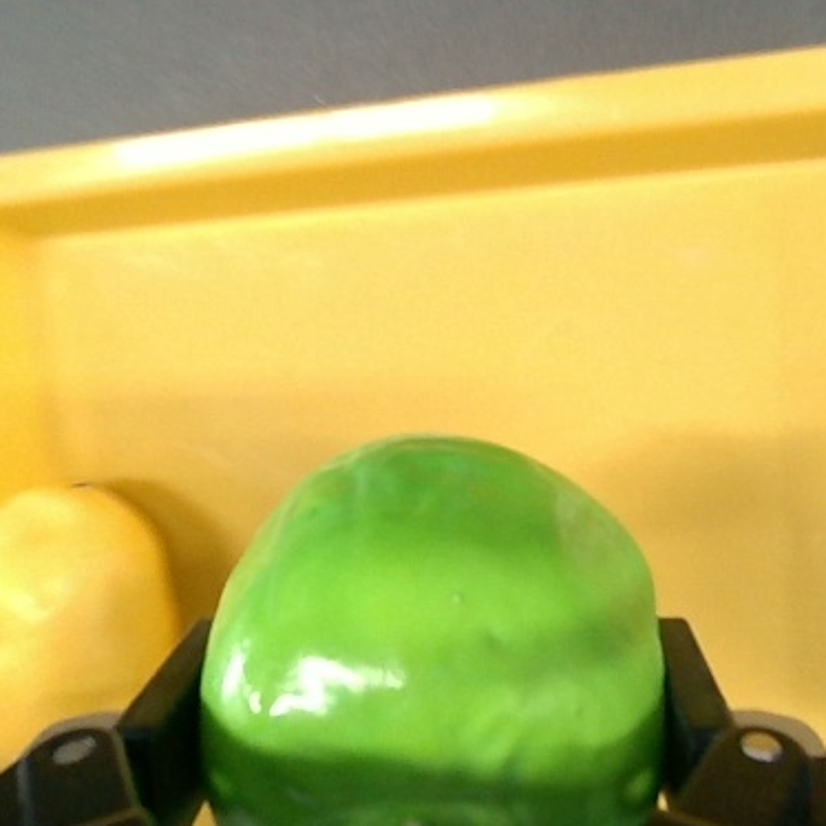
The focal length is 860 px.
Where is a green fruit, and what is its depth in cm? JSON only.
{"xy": [431, 657], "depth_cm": 11.6}
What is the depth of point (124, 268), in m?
0.278
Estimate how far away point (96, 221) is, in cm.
27.1
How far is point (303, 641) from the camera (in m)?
0.118
